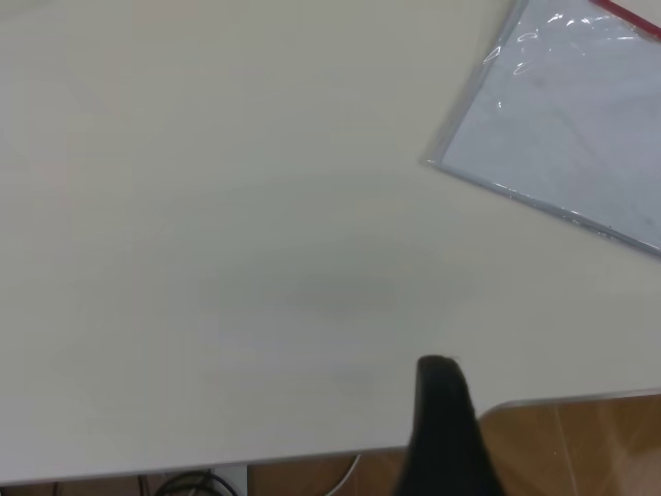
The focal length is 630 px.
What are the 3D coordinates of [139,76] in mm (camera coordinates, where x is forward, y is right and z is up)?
(592, -183, 166)

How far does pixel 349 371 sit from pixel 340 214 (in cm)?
13.4

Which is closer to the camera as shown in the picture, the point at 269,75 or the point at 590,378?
the point at 590,378

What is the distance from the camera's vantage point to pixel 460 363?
1.553ft

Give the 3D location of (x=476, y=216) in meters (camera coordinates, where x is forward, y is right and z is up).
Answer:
(0.525, 0.115, 0.032)

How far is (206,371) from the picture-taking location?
18.68 inches

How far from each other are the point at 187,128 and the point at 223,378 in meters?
0.23

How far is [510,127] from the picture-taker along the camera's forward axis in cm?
55.8

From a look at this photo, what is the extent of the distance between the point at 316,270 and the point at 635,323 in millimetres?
247

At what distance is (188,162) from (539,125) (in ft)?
1.01

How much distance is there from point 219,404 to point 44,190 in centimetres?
24.5

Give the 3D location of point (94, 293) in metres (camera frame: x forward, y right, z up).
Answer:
(0.503, -0.192, -0.030)

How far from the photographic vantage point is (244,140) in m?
0.56

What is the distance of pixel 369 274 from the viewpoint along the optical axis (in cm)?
50.5

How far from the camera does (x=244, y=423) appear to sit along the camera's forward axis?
45.8 centimetres

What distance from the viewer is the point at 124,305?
49.8 centimetres

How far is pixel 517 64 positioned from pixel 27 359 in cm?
48.2

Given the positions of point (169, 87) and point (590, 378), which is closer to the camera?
point (590, 378)

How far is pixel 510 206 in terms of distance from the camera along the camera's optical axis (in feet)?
1.74

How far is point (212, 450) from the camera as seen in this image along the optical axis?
17.73 inches
